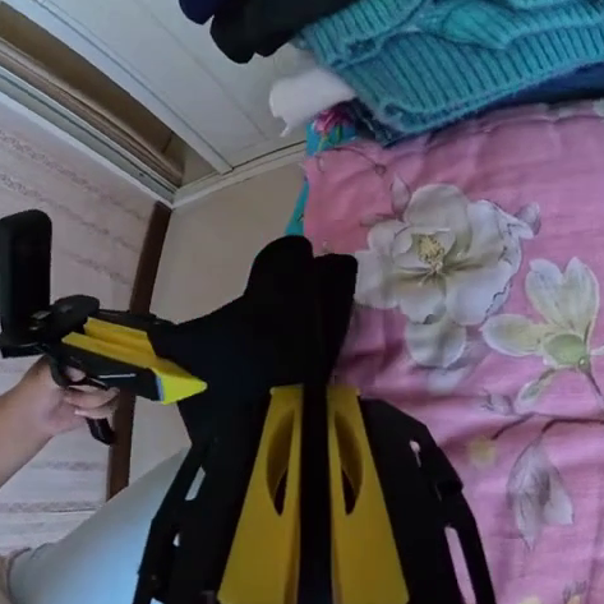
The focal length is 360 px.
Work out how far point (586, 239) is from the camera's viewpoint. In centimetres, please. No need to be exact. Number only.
19
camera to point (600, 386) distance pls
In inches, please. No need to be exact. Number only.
6
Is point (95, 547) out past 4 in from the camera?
yes
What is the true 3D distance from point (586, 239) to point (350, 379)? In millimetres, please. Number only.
187
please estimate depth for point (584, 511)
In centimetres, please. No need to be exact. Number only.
14
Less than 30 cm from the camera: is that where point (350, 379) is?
yes
